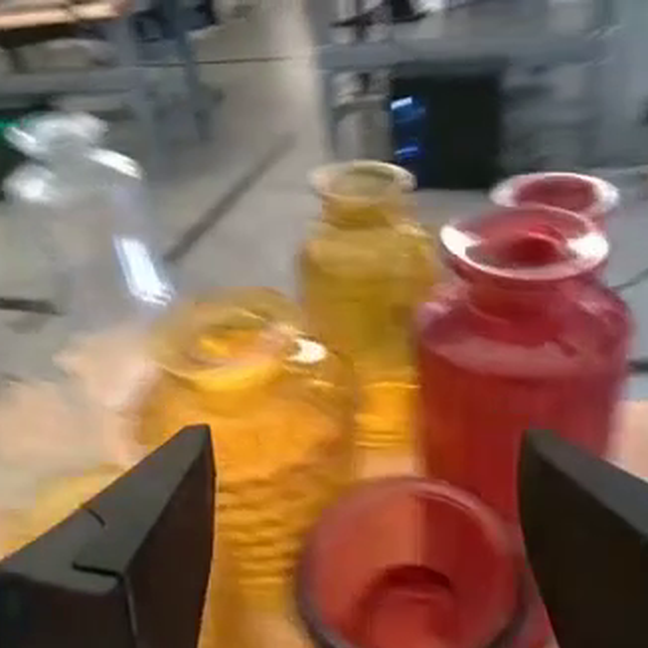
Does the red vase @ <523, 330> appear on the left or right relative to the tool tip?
Should be right.
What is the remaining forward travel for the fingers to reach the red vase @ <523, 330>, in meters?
Estimated 0.039 m.
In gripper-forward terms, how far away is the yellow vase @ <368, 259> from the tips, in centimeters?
Around 13.3 cm forward.
